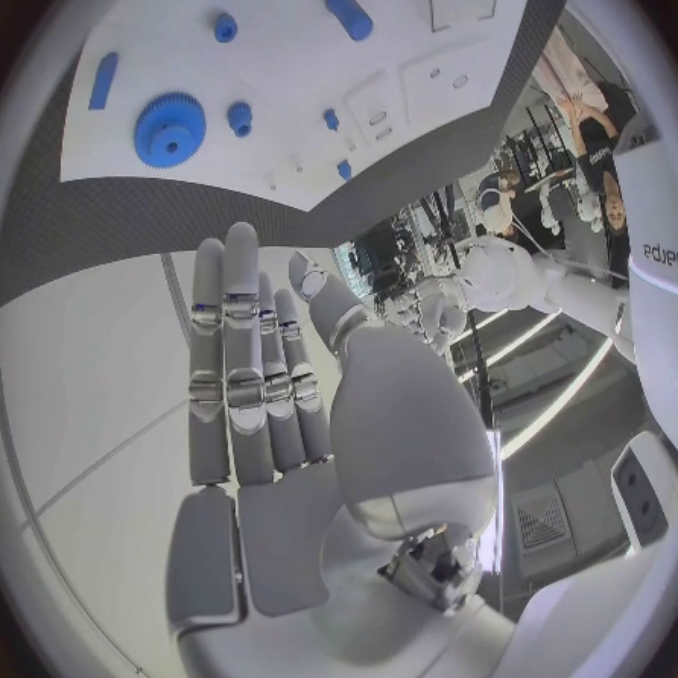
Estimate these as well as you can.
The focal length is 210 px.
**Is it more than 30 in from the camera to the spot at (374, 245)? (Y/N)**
Y.

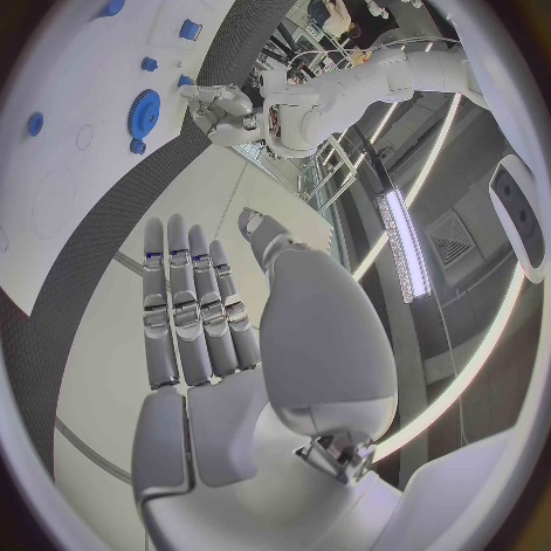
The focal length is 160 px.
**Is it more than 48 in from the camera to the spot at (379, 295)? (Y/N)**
Y.

